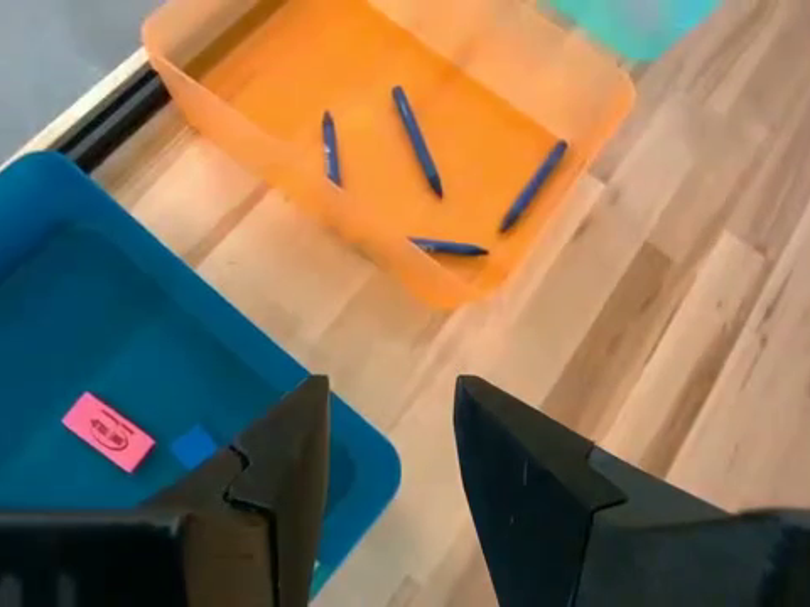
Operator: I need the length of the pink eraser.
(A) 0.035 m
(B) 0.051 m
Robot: B
